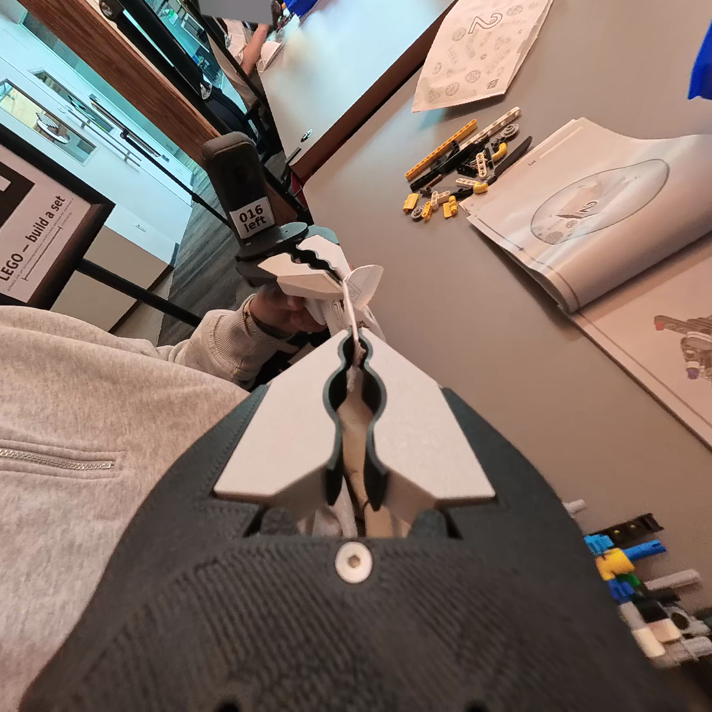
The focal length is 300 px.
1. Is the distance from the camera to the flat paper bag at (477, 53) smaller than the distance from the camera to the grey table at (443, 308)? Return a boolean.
false
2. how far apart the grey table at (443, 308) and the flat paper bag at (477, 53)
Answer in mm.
379 mm
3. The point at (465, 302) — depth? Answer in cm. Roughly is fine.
29 cm
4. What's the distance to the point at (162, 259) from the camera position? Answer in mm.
3660 mm
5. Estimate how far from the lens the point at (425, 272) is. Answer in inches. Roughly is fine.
13 in
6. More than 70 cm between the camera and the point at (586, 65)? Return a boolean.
false
